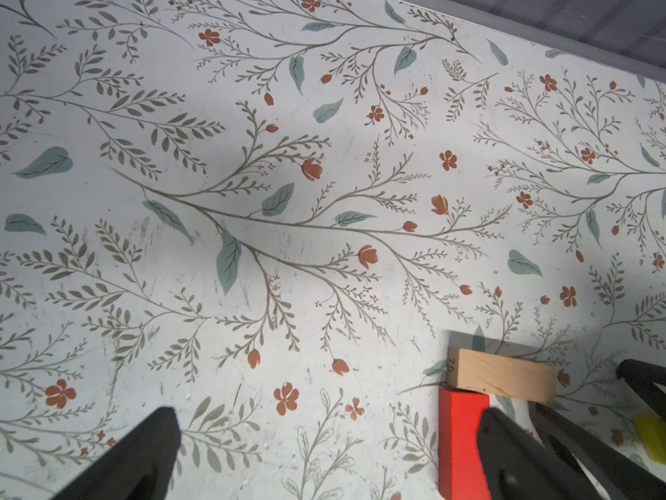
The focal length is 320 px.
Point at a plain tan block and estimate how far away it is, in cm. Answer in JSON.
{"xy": [481, 372], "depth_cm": 21.4}
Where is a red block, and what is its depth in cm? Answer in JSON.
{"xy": [462, 405], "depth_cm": 20.6}
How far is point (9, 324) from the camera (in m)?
0.181
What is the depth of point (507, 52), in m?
0.306
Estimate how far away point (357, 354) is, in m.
0.215
